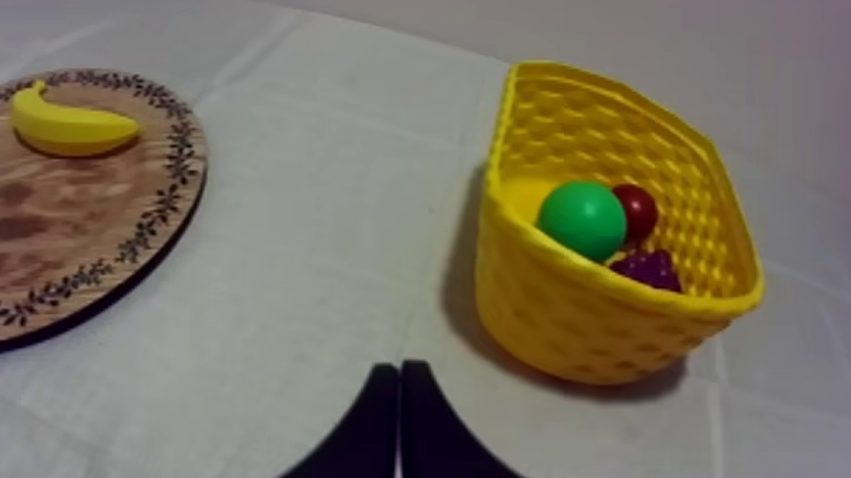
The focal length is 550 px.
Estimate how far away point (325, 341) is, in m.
0.306
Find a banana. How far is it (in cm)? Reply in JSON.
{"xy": [71, 132], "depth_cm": 34.0}
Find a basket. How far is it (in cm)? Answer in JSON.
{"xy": [598, 327], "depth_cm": 27.0}
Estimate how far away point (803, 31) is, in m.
0.506
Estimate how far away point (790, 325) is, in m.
0.410
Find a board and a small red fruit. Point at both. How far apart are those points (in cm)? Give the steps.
Board: at (57, 226), depth ≈ 31.2 cm
Small red fruit: at (638, 202), depth ≈ 39.8 cm
Difference across the image ≈ 41.2 cm
Depth difference = 39.8 - 31.2 = 8.6 cm
Distance = sqrt(difference across the image^2 + depth difference^2) = sqrt(41.2^2 + 8.6^2) = 42.1 cm
